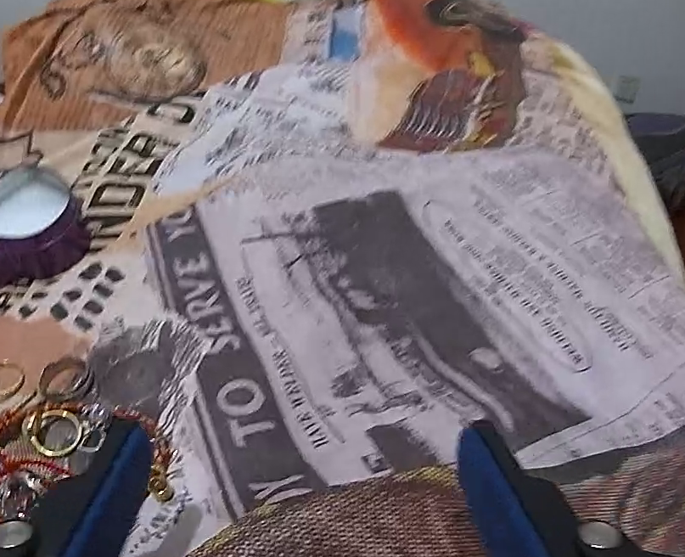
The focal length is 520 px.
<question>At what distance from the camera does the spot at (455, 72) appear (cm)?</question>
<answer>55.0</answer>
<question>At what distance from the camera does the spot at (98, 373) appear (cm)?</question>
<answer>18.0</answer>
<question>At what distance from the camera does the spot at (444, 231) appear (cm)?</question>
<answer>28.0</answer>
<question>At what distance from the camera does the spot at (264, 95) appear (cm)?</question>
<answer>44.7</answer>
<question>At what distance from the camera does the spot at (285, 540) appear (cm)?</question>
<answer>12.1</answer>
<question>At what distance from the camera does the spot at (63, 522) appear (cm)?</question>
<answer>7.1</answer>
